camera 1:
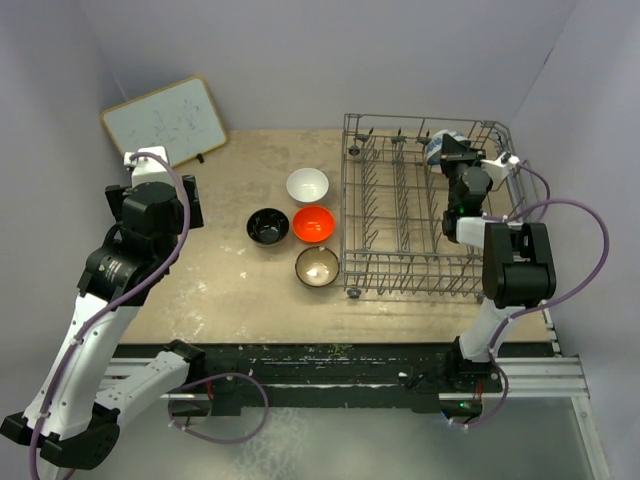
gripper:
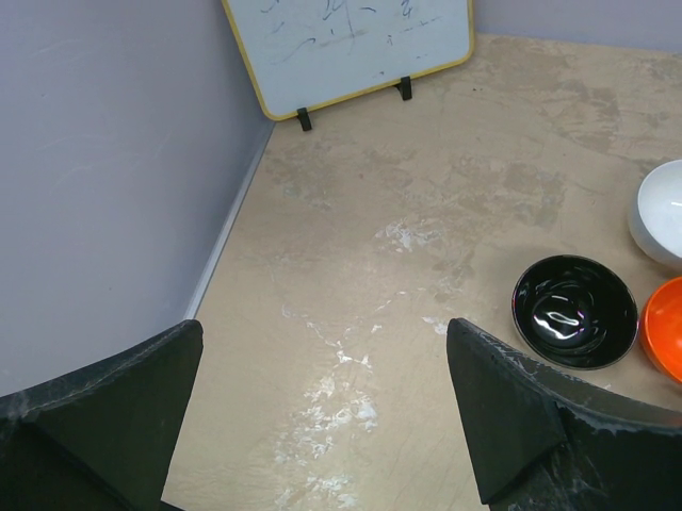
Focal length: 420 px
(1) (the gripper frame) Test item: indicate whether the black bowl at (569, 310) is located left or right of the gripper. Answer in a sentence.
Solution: The black bowl at (569, 310) lies to the gripper's right.
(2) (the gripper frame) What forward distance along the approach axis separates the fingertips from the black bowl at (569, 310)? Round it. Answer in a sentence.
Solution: Projected onto the approach axis, the distance from the fingertips to the black bowl at (569, 310) comes to 0.17 metres.
